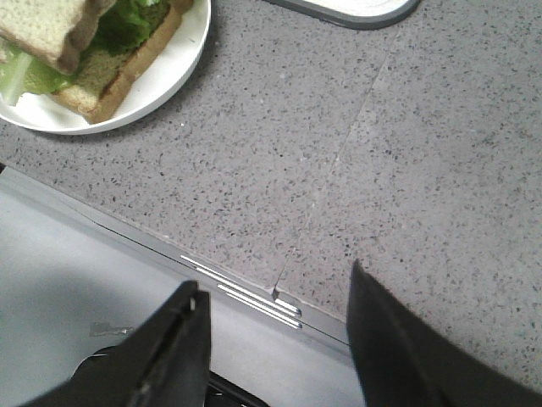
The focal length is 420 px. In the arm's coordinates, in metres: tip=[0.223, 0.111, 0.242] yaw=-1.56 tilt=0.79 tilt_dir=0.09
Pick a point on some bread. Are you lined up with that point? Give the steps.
Bread: pixel (57, 41)
Going straight down, the gripper lands at: (312, 376)
Offset right in the picture ≈ -0.125 m
Offset up in the picture ≈ 0.157 m
Picture right, in the arm's axes = (cos(yaw), sin(yaw)) = (cos(-1.56), sin(-1.56)) = (0.011, -1.000)
Picture up, in the arm's axes = (-sin(yaw), cos(yaw)) = (1.000, 0.011)
Move = offset right · picture right + offset up · picture up = -0.125 · (0.011, -1.000) + 0.157 · (1.000, 0.011) = (0.156, 0.127) m
Target = tip + move = (0.223, 0.111) + (0.156, 0.127) = (0.379, 0.238) m
Length of the move = √(0.156² + 0.127²) = 0.201 m
Lined up (within 0.02 m)? 0.201 ≥ 0.02, so no
